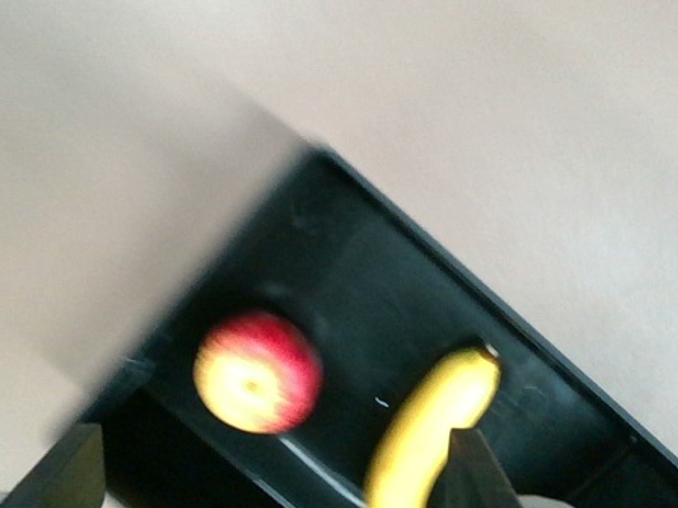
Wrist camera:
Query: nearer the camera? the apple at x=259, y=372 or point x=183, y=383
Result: The nearer one is the apple at x=259, y=372.
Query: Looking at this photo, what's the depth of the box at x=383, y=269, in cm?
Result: Roughly 41.1 cm.
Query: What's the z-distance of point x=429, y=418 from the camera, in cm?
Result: Estimated at 38.9 cm.
